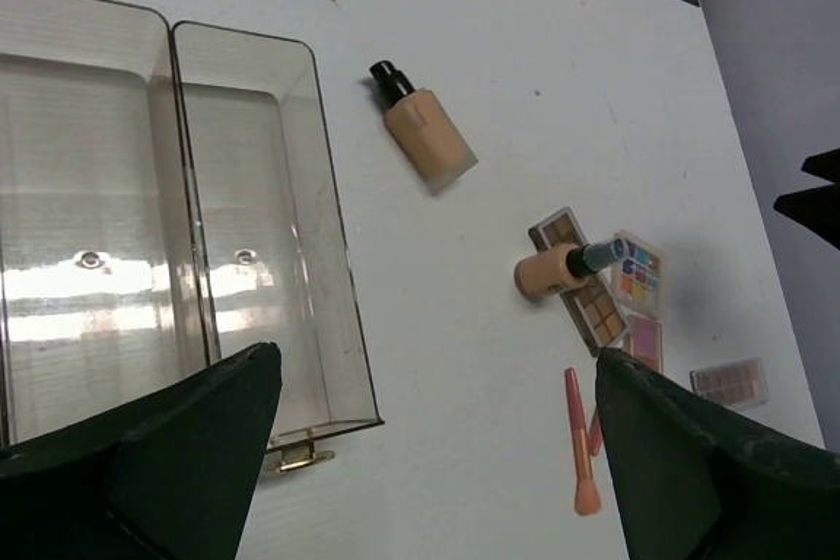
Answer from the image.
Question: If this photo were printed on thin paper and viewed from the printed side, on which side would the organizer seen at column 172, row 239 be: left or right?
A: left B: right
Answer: A

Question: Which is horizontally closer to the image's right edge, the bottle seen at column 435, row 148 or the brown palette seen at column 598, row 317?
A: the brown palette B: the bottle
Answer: A

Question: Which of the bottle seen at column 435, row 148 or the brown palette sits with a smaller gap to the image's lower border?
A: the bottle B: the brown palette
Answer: B

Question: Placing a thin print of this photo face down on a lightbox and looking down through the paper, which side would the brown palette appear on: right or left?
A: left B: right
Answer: A

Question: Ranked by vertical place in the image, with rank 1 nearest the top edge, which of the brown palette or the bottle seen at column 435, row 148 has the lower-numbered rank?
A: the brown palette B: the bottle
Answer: B

